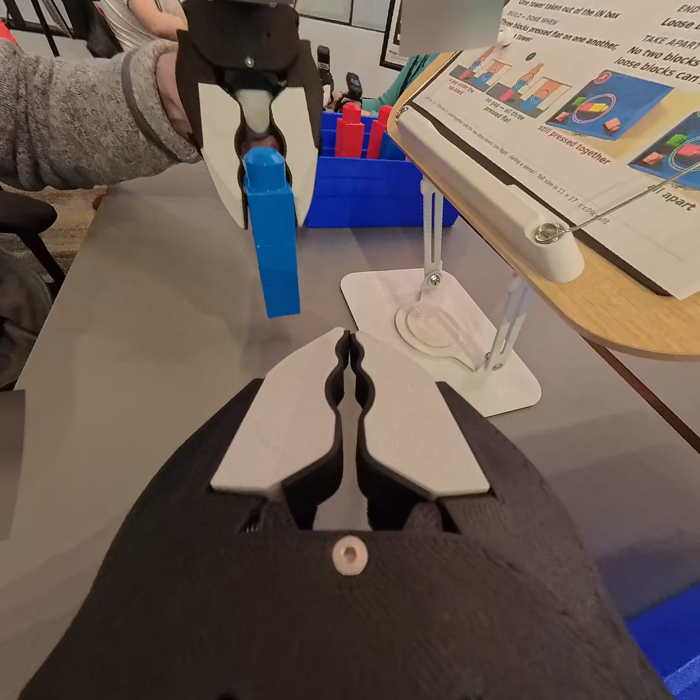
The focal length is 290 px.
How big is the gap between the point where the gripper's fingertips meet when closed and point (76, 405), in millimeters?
236

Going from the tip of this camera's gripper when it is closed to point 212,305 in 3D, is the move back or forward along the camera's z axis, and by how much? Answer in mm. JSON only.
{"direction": "forward", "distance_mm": 173}

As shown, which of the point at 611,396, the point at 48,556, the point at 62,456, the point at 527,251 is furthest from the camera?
the point at 611,396

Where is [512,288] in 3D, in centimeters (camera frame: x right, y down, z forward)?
(10.8, -4.1, 19.5)

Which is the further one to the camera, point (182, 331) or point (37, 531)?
point (182, 331)

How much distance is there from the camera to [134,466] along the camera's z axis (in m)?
0.21

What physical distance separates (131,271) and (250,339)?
0.17 meters

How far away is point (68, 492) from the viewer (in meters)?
0.19

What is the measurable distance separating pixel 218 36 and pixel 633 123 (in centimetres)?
25.5

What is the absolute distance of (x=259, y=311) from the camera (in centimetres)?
32.3

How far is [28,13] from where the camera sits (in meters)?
2.40

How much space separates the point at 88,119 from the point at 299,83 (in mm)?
236

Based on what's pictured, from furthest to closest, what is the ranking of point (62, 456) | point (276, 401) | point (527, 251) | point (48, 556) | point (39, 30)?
point (39, 30)
point (62, 456)
point (48, 556)
point (527, 251)
point (276, 401)

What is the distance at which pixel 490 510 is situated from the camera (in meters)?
0.06

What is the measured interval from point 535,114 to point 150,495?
0.28 m

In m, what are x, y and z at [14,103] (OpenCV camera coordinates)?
(-0.326, -0.239, 0.285)

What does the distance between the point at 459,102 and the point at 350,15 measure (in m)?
5.39

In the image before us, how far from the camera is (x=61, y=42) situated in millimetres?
2924

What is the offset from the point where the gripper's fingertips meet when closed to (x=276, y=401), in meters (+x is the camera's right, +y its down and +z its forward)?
(-0.022, 0.023, -0.057)

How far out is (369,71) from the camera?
13.375 feet

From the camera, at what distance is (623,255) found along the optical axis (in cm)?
13.3

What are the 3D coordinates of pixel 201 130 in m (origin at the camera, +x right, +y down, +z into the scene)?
(-0.103, -0.152, 0.203)

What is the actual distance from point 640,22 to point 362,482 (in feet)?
0.95

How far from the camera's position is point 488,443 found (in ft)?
0.25

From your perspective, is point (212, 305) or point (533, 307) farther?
point (533, 307)

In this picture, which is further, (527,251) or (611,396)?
(611,396)

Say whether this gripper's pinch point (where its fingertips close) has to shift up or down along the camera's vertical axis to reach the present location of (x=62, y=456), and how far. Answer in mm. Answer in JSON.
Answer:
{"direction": "down", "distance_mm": 82}
